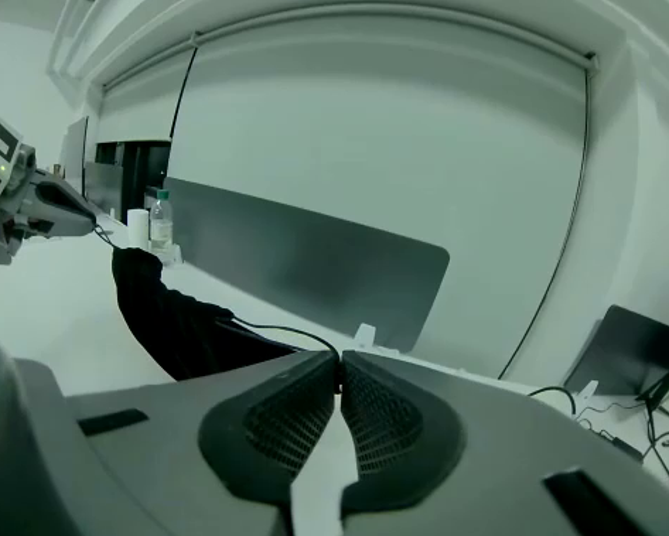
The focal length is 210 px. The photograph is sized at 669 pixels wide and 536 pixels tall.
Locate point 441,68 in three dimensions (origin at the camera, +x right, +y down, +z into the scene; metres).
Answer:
(0.325, -0.599, 0.445)

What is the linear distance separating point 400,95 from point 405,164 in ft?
0.736

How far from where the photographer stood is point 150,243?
1.697 feet

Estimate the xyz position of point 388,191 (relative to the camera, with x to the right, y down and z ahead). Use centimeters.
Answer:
(16.1, -22.8, 60.4)

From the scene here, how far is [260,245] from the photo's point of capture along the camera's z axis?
0.476 m

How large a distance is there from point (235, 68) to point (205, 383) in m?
1.140

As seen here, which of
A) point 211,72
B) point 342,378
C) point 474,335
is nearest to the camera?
point 342,378

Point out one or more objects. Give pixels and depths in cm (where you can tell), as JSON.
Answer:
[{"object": "bag", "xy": [167, 310]}, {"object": "drawstring", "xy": [284, 328], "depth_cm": 45.2}]

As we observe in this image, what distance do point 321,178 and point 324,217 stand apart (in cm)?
31.9

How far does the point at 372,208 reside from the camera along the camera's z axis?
63.2 cm

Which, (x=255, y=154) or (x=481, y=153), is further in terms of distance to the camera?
(x=255, y=154)

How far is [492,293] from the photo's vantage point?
572 mm

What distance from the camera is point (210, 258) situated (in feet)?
1.799

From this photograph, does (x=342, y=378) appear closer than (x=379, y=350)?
Yes

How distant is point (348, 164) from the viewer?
621mm

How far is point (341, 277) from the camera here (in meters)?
0.430

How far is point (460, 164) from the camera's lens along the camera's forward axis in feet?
1.688

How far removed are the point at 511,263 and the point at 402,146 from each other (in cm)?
48.6
